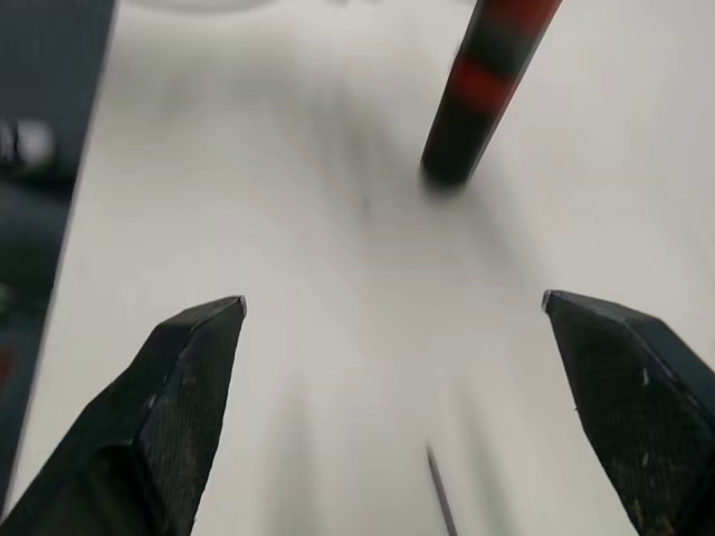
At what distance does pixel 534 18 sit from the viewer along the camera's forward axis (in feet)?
0.639

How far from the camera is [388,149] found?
0.954ft

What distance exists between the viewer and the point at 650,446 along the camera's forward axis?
66mm

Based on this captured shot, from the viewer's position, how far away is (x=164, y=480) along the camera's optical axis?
61 millimetres

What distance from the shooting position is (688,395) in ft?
0.195

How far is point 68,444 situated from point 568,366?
0.296 ft

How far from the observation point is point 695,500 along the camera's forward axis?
0.062 m

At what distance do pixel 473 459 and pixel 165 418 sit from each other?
0.169 metres

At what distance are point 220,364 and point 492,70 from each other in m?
0.200

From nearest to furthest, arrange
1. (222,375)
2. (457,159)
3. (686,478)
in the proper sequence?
(686,478) < (222,375) < (457,159)

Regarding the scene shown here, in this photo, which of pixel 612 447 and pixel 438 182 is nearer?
pixel 612 447

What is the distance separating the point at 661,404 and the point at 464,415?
0.149 m

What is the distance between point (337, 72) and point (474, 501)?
0.282 m

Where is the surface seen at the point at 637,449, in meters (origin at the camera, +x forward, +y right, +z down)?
(0.069, 0.045, 0.029)

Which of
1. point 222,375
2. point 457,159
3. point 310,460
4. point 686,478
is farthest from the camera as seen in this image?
point 457,159

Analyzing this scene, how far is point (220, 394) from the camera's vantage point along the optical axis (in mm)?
85

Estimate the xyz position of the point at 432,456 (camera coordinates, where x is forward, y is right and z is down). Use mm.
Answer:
(197, 36, 85)

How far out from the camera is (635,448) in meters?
0.069

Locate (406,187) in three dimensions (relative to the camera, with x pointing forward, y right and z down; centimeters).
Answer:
(27.9, 3.4, -5.1)

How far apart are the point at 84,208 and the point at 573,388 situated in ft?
0.850

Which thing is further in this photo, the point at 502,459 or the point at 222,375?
the point at 502,459

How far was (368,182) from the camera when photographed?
27.8 cm

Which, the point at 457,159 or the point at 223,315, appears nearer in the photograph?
the point at 223,315
